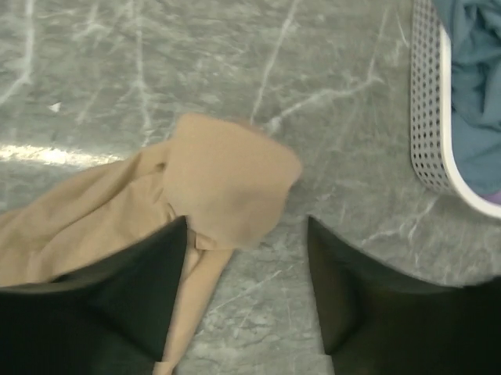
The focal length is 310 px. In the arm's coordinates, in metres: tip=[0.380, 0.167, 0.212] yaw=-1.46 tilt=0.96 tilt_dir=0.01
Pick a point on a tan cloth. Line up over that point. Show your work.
Tan cloth: at (92, 205)
Spot straight below the gripper: (228, 215)
Error right in the picture ≈ -0.128 m
Error up in the picture ≈ 0.010 m
Picture right, in the arm's axes = (cos(yaw), sin(yaw)) = (cos(-1.46), sin(-1.46)) = (0.111, -0.994)
Picture up, in the arm's axes = (-sin(yaw), cos(yaw)) = (0.994, 0.111)
Move = error right * picture right + error up * picture up = -0.128 * (0.111, -0.994) + 0.010 * (0.994, 0.111) = (-0.004, 0.128) m
Target = tip + move = (0.380, 0.167) + (-0.004, 0.128) = (0.376, 0.295) m
Distance to move = sqrt((-0.004)^2 + 0.128^2) = 0.128 m
Lined up before the move (within 0.02 m)? 0.128 >= 0.02, so no
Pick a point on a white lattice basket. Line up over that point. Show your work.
White lattice basket: at (432, 156)
Spot straight below the gripper: (228, 215)
Error right in the picture ≈ 0.214 m
Error up in the picture ≈ 0.064 m
Picture right, in the arm's axes = (cos(yaw), sin(yaw)) = (cos(-1.46), sin(-1.46)) = (0.111, -0.994)
Picture up, in the arm's axes = (-sin(yaw), cos(yaw)) = (0.994, 0.111)
Move = error right * picture right + error up * picture up = 0.214 * (0.111, -0.994) + 0.064 * (0.994, 0.111) = (0.087, -0.206) m
Target = tip + move = (0.380, 0.167) + (0.087, -0.206) = (0.467, -0.039) m
Distance to move = sqrt(0.087^2 + (-0.206)^2) = 0.224 m
Lined up before the move (within 0.02 m)? 0.224 >= 0.02, so no
